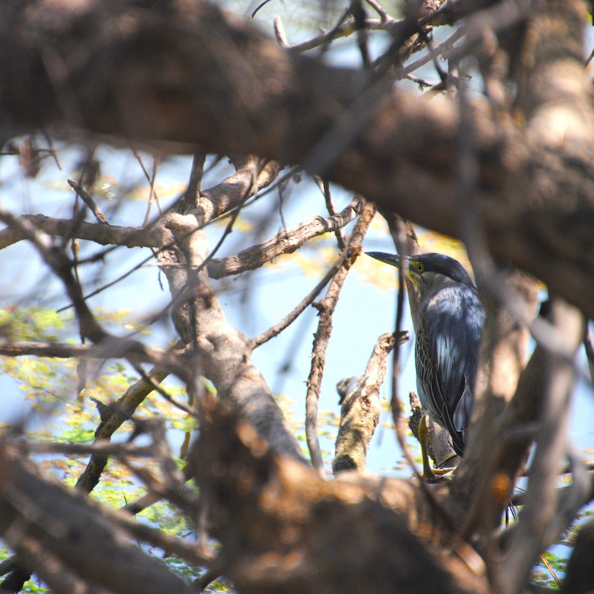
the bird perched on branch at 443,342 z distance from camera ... 1182mm.
